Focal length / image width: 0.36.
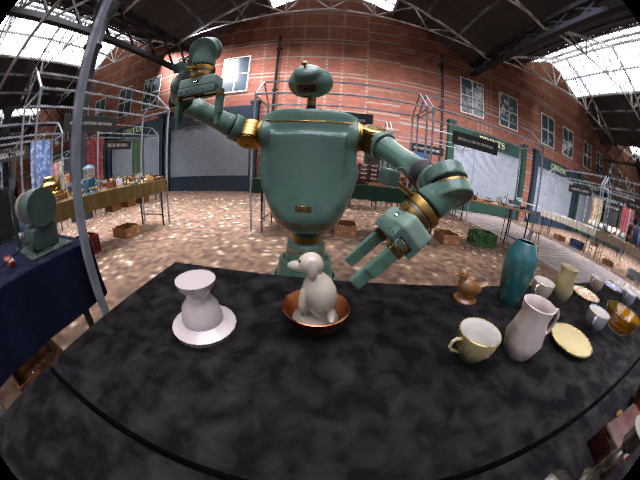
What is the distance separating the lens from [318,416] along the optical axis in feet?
0.76

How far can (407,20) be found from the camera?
5.70 m

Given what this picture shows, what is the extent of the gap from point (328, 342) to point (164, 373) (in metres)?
0.27

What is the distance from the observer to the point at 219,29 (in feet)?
19.38

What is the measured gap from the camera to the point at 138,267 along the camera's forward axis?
6.535 feet

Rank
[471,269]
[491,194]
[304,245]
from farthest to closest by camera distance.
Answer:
[491,194] > [471,269] > [304,245]

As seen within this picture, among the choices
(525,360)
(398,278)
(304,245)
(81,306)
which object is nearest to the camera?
(525,360)

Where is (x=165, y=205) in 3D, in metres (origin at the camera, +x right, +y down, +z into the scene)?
(-4.197, -0.937, 5.312)

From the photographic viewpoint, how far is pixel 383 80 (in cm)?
674.0

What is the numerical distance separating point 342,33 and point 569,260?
992.2 centimetres

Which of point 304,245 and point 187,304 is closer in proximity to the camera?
point 187,304

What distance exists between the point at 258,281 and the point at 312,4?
10680 mm

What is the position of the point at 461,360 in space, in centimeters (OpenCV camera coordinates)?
(24.5, 20.8, 31.3)

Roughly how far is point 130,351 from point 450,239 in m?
4.01

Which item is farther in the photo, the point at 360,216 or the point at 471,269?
the point at 360,216

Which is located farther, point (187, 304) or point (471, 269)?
point (471, 269)

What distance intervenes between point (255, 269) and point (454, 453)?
2.26m

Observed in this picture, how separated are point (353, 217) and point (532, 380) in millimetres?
4742

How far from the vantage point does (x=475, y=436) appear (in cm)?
17.2

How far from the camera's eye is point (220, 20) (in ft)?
17.71

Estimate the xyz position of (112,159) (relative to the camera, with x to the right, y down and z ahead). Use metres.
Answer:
(-10.588, -4.108, 8.006)

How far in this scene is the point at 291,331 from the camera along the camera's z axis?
391 millimetres

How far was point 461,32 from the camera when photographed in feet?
15.15
